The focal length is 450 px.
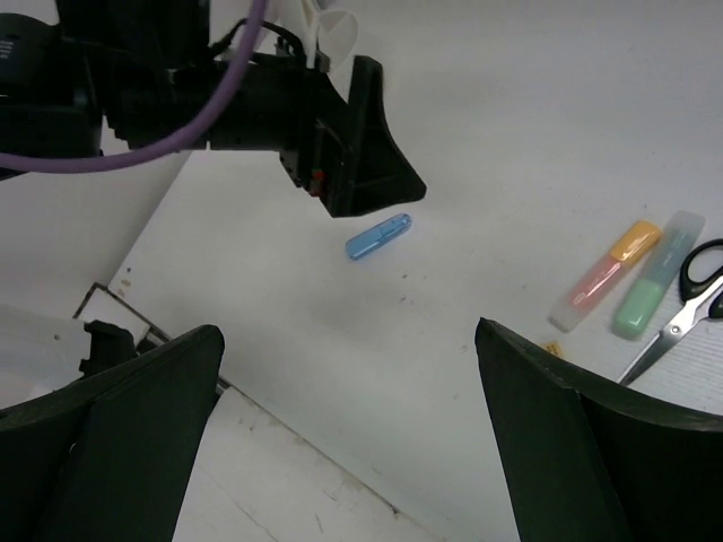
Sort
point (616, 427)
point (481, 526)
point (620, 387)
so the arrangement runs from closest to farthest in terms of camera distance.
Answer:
point (616, 427), point (620, 387), point (481, 526)

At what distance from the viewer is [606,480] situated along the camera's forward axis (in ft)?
0.23

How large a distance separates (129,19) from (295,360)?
1.248ft

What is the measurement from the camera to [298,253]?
0.59 metres

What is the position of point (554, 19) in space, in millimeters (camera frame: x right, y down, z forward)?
(235, -314, 544)

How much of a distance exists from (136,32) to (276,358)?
38.4 cm

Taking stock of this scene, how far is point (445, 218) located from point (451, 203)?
1.9 centimetres

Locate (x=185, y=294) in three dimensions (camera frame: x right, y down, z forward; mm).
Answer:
(-266, 30, 665)

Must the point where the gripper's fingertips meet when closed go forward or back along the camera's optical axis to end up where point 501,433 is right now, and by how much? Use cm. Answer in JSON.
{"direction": "back", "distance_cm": 2.5}

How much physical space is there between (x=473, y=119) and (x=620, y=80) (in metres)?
0.16

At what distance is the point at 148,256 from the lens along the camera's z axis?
752 mm

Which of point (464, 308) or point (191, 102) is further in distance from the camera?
point (464, 308)

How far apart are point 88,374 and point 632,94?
63.9cm

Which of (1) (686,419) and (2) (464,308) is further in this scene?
(2) (464,308)

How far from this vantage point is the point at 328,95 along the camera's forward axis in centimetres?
28.4

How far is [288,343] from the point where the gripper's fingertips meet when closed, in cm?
40.2

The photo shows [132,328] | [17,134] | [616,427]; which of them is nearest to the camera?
[616,427]

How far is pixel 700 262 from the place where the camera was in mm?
366

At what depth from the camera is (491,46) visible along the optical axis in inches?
22.56

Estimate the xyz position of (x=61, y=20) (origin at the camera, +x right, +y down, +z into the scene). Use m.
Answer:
(-0.151, -0.126, 0.220)

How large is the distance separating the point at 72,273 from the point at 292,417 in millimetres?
510

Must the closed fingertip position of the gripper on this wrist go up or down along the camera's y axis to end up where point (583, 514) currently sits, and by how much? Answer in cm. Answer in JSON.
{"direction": "down", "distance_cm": 2.3}

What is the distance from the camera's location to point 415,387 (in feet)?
1.45

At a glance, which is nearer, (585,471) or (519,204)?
(585,471)

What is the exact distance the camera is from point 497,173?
0.49 m

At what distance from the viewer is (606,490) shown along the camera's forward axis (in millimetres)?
70

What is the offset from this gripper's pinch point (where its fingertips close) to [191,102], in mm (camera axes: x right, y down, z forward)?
(-97, -121, 113)
